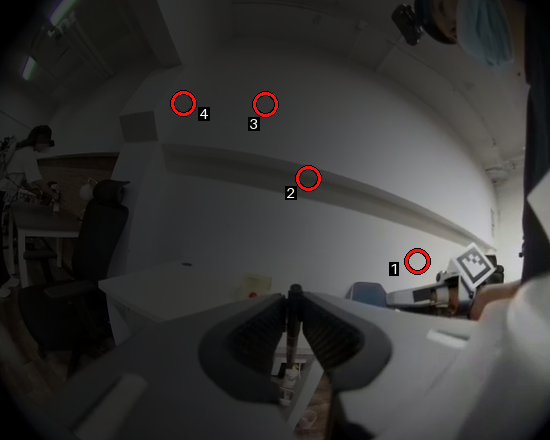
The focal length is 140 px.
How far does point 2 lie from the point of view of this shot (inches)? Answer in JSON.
{"value_in": 37.5}
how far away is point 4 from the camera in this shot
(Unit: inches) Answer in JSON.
{"value_in": 32.7}
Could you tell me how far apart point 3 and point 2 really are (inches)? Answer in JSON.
{"value_in": 22.7}
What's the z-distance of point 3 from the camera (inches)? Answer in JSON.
{"value_in": 32.5}
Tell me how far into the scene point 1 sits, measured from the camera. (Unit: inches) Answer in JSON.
{"value_in": 36.5}
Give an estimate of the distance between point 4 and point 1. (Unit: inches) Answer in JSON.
{"value_in": 90.9}
